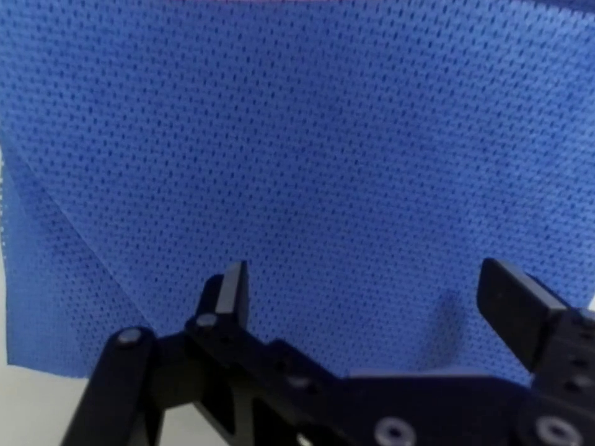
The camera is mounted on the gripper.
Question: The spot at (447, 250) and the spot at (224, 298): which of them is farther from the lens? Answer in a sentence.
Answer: It would be the spot at (447, 250).

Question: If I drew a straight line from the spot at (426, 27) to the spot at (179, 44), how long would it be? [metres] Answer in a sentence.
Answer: My estimate is 0.083 m.

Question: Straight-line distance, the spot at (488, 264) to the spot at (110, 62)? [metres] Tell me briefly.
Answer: Roughly 0.151 m in a straight line.

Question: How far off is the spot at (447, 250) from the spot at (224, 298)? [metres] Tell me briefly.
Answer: Straight line: 0.096 m.

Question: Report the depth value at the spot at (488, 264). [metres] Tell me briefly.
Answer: 0.154 m, roughly.

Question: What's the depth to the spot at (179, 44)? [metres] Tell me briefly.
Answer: Approximately 0.144 m.

